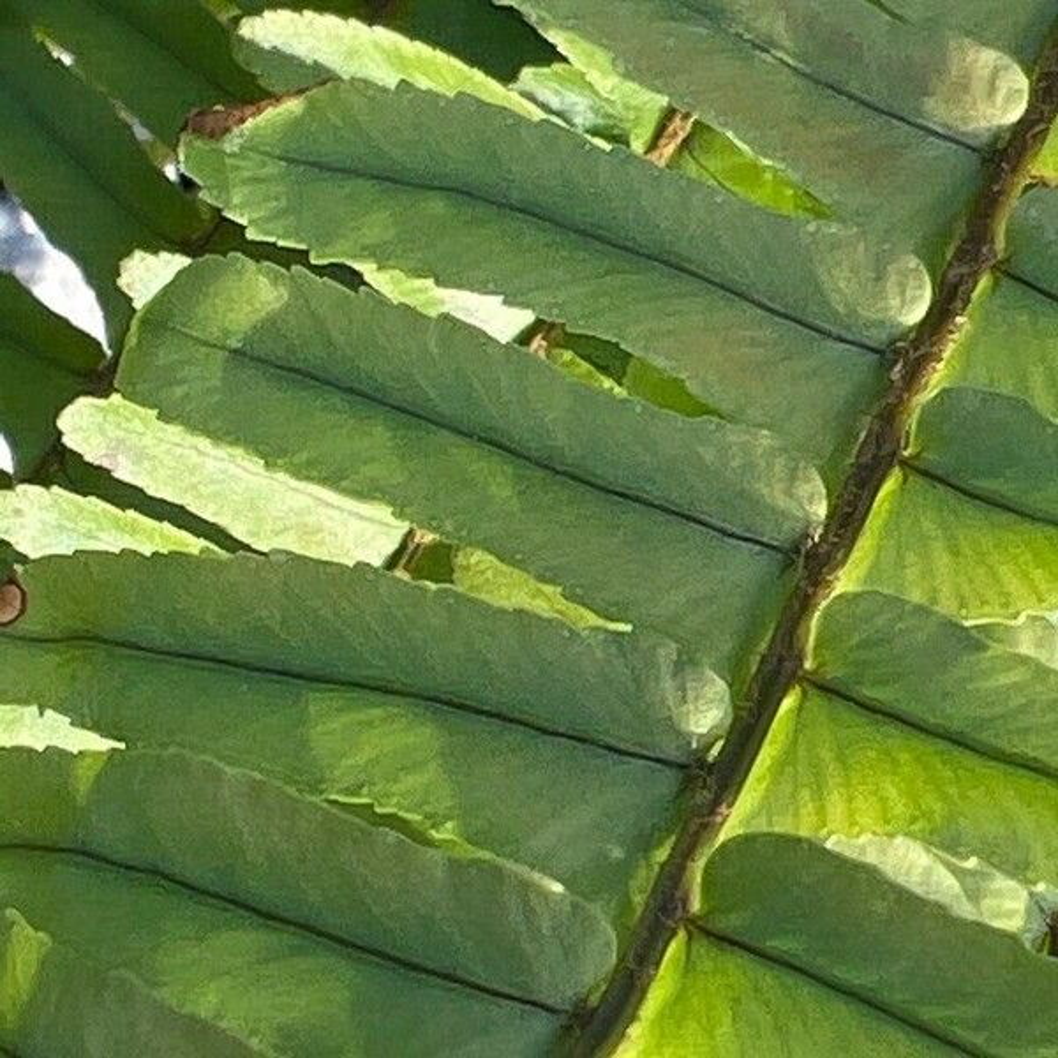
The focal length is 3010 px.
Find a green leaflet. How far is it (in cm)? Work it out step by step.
Pixel: (575, 242)
Edges: (189, 141), (898, 332)
Size in pixels = √((898 − 189)² + (332 − 141)²) = 734 px
True size ≈ 4.0 cm
Distance = focal length × true size ÷ size in pixels = 3010 × 4.0 ÷ 734 = 16.4 cm
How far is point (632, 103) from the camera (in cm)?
18.9
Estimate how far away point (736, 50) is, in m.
0.17
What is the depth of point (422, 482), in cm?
16.1
